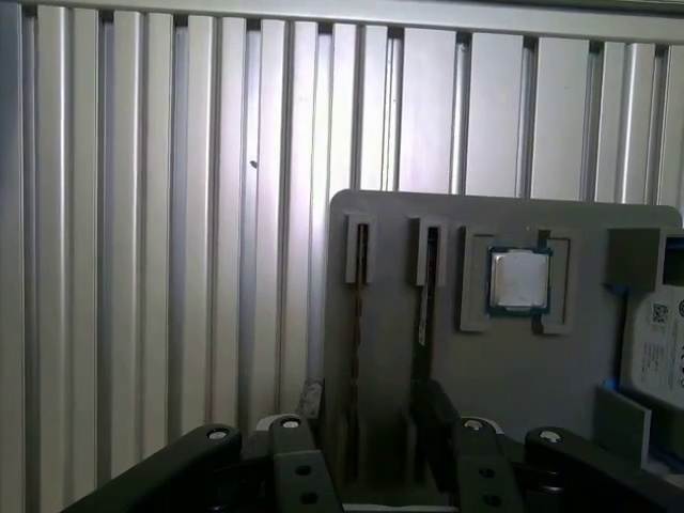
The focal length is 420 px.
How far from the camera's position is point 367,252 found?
8.60 inches

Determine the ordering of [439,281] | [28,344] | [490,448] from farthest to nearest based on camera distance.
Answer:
[28,344] > [439,281] > [490,448]

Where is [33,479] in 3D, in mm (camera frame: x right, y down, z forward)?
(-178, 126, 241)

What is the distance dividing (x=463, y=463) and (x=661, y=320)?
0.185 metres

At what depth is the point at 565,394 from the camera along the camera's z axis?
0.801 feet

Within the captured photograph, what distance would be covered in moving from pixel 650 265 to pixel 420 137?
13.5cm

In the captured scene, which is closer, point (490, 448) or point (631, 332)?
point (490, 448)

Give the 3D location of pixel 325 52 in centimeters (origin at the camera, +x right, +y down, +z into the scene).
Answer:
(-1.0, -11.7, 23.6)

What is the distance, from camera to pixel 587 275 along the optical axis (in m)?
0.240

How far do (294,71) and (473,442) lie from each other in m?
0.210

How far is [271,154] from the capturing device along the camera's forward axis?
237 millimetres

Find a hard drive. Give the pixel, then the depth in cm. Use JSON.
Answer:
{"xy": [654, 342], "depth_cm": 21.7}

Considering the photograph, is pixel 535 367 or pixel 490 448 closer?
pixel 490 448

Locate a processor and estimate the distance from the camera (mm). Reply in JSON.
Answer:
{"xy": [521, 278], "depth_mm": 227}

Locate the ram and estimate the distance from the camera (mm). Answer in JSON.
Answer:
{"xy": [358, 322], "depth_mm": 232}

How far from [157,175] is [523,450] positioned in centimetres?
21.8

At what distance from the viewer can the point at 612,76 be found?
244 mm

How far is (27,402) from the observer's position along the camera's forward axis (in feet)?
0.781

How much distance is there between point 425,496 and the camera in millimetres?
243

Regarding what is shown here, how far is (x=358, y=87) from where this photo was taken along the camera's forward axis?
0.237m
